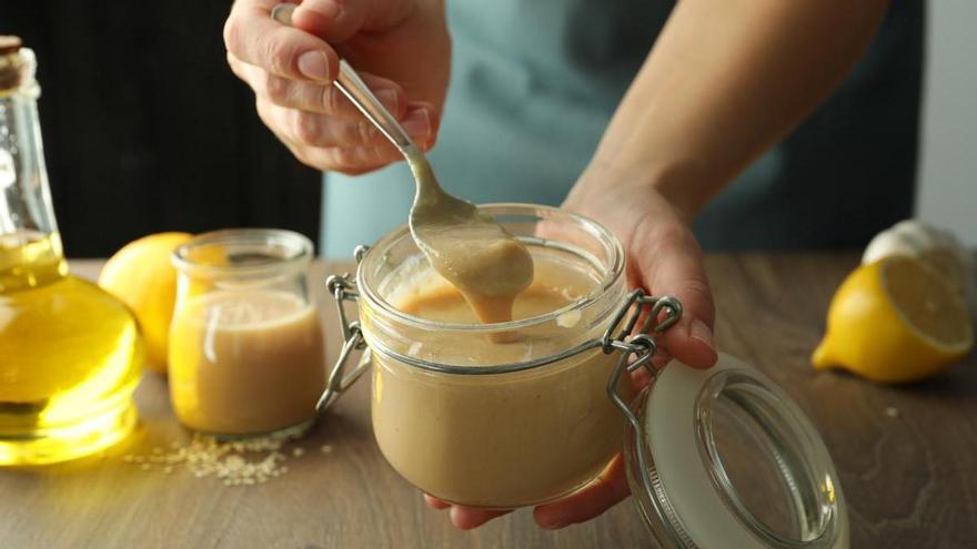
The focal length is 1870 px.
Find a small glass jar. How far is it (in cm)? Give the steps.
Location: (244, 335)
Endpoints: (244, 229), (249, 433)
Span in pixels = √((249 - 244)² + (433 - 229)²) = 204 px
Physical span ≈ 8.6 cm
Depth = focal length · physical span / span in pixels = 1870 · 8.6 / 204 = 78.8 cm
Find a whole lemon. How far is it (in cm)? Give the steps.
Location: (147, 287)
Endpoints: (142, 237), (157, 370)
Span in pixels = √((157 - 142)² + (370 - 237)²) = 134 px
Physical span ≈ 6.0 cm
Depth = focal length · physical span / span in pixels = 1870 · 6.0 / 134 = 83.7 cm
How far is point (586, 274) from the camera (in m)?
0.689
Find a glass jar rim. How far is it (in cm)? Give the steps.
Location: (519, 324)
Endpoints: (361, 293), (623, 251)
Span in pixels = √((623 - 361)² + (293 - 251)²) = 265 px
Physical span ≈ 9.3 cm
Depth = focal length · physical span / span in pixels = 1870 · 9.3 / 265 = 65.6 cm
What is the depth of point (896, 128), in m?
1.030
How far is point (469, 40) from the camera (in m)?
1.038
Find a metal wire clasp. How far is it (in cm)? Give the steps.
Location: (349, 337)
Endpoints: (324, 410), (358, 246)
Span in pixels = √((358 - 324)² + (410 - 246)²) = 167 px
Physical span ≈ 6.2 cm
Depth = focal length · physical span / span in pixels = 1870 · 6.2 / 167 = 69.4 cm
